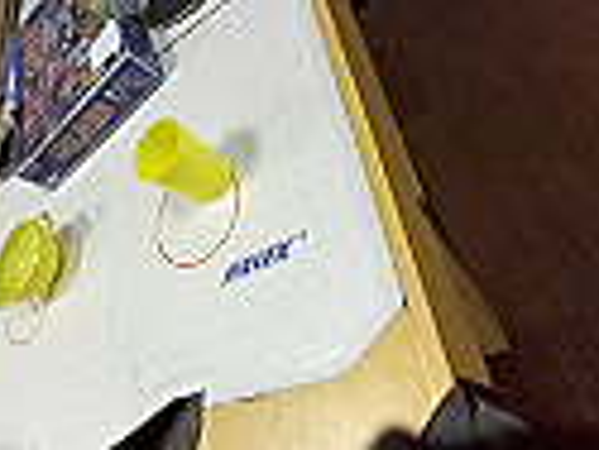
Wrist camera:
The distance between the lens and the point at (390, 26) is 1399 millimeters.
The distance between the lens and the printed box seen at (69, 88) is 595 millimeters.
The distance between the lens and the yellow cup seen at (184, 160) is 393 millimeters.
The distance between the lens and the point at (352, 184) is 364 millimeters.
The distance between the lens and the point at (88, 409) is 462 millimeters.
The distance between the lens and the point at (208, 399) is 366 millimeters.
